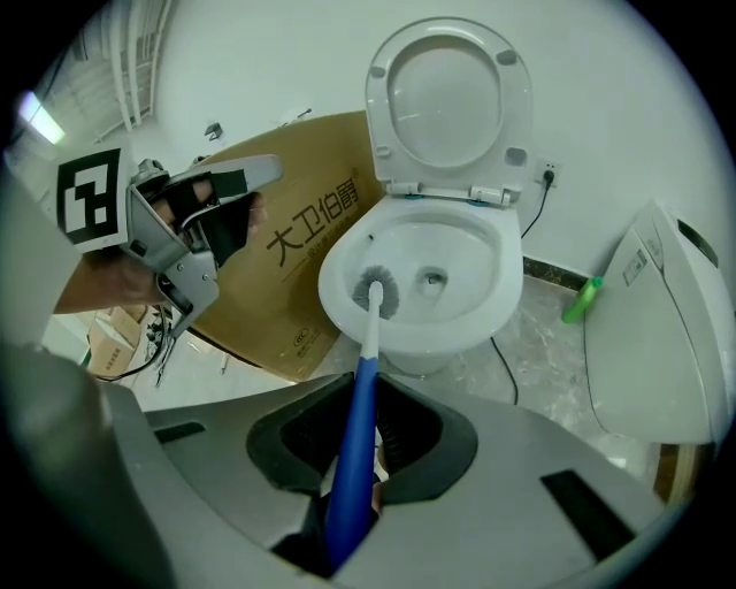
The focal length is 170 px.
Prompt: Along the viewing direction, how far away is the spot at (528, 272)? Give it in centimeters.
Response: Estimated at 61.2 cm.

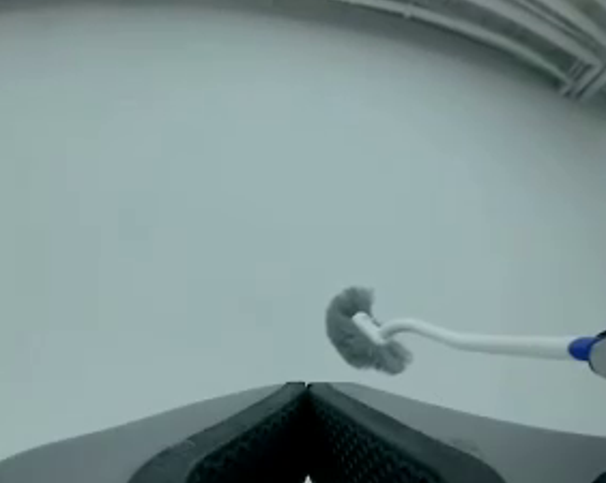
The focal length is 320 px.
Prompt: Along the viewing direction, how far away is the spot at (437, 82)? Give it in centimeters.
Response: Estimated at 120.9 cm.

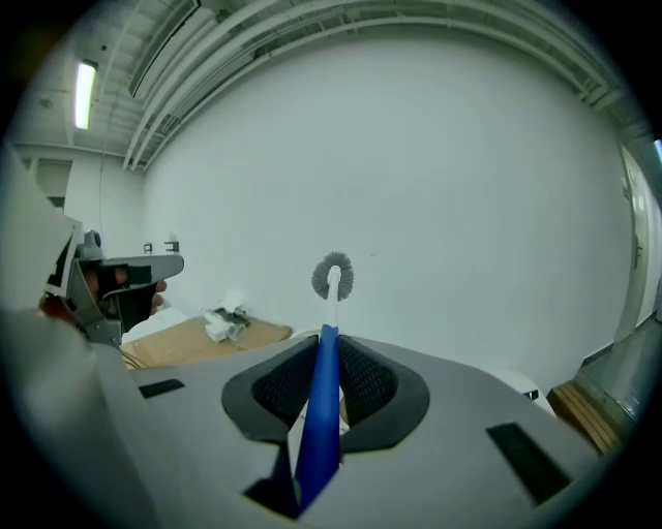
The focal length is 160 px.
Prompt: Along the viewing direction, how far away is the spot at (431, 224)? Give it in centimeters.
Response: Estimated at 51.1 cm.

